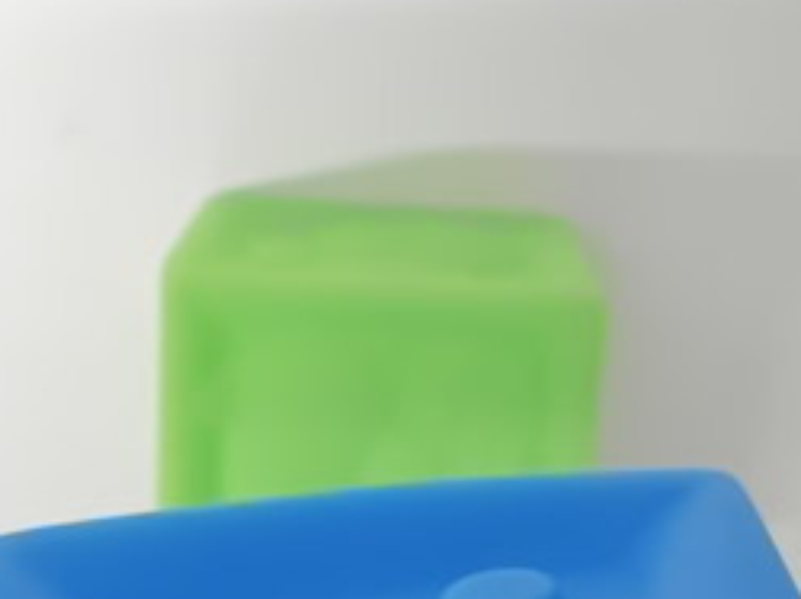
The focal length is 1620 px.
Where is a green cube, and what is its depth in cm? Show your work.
Pixel: (350, 344)
Edge pixels: (165, 349), (600, 349)
Size in the image = 600 - 165 = 435 px
Actual size ~ 5.2 cm
Distance = focal length * actual size / size in the image = 1620 * 5.2 / 435 = 19.4 cm
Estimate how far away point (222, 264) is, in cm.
19.6
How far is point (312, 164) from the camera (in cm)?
23.8
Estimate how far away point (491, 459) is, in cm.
19.6
